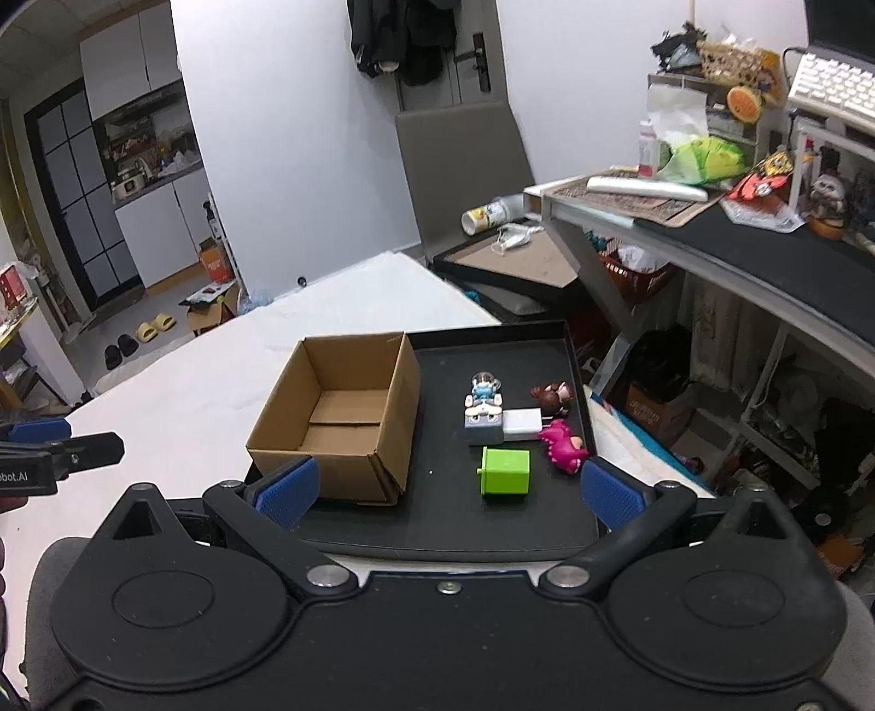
<question>Edge to edge, how wide is the green cube near [505, 471] (m)? Round it.</question>
<answer>about 0.05 m</answer>
<question>In this picture, how far from the camera is the black tray near [438, 525] (m)? Round it.</question>
<answer>about 0.41 m</answer>
<question>Work out how far the white block near [523, 424] is from the camera's viewpoint. (Unit: m) Round it.</question>
<answer>about 0.47 m</answer>
<question>Which of the cluttered desk near [739, 241] and the grey chair near [465, 148] is at the greater distance from the camera?</question>
<answer>the grey chair</answer>
<question>If you measured from the camera, would the blue-and-grey figurine near [483, 408] or the green cube near [505, 471] be closer?</question>
<answer>the green cube</answer>
